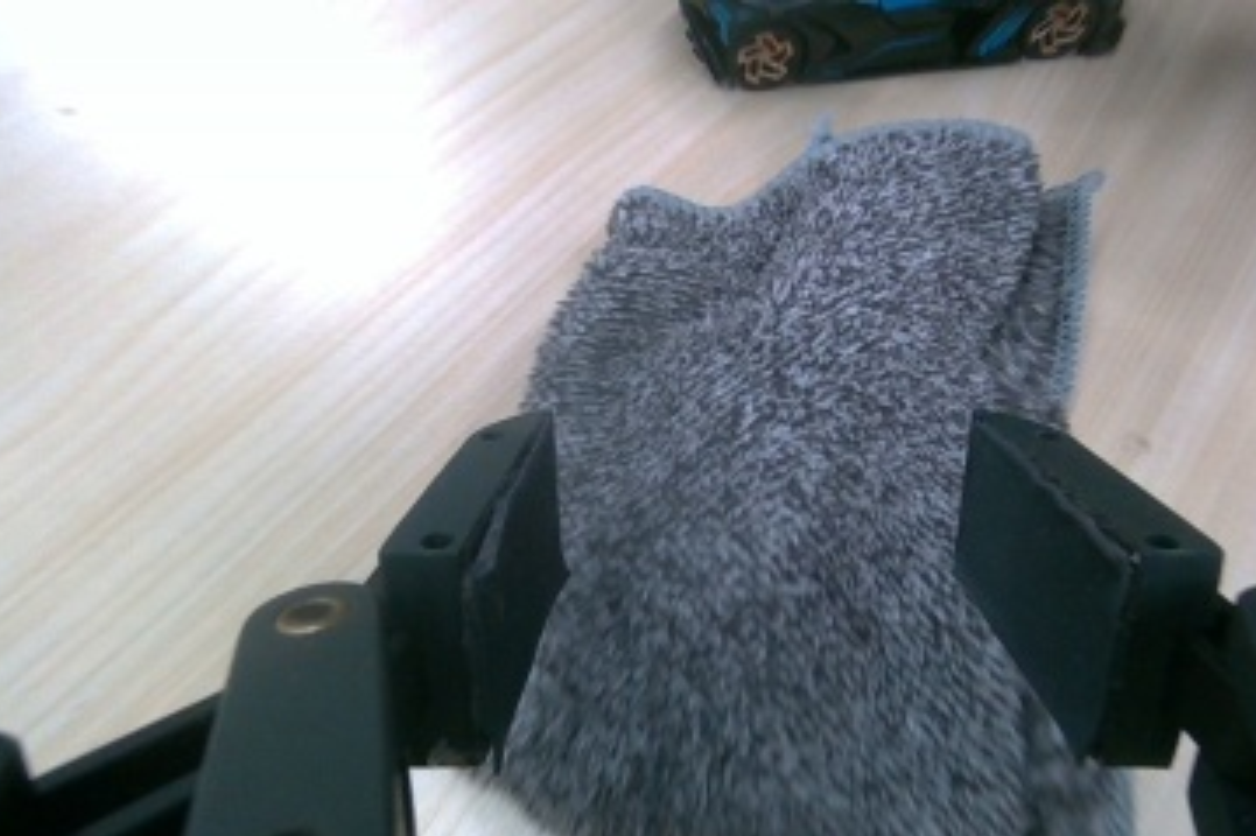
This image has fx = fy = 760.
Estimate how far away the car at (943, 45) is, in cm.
24.1
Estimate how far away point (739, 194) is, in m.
0.215
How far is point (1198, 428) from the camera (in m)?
0.172
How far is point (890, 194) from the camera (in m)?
0.191
